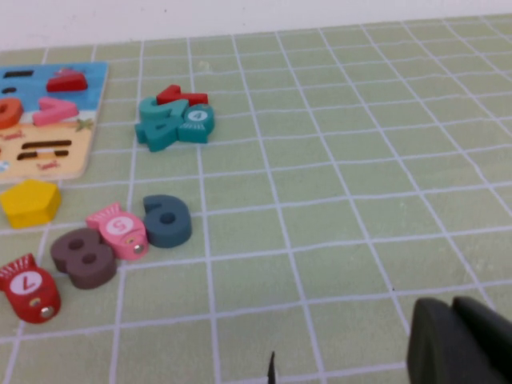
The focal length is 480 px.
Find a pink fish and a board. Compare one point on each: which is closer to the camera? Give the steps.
Pink fish: pixel (122, 230), depth ≈ 30.0 cm
Board: pixel (52, 151), depth ≈ 37.5 cm
Comparison: 30.0 < 37.5
Closer: pink fish
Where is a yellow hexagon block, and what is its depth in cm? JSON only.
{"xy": [30, 203], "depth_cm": 31.4}
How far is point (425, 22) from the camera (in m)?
0.599
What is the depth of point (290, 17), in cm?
57.8
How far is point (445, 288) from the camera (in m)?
0.286
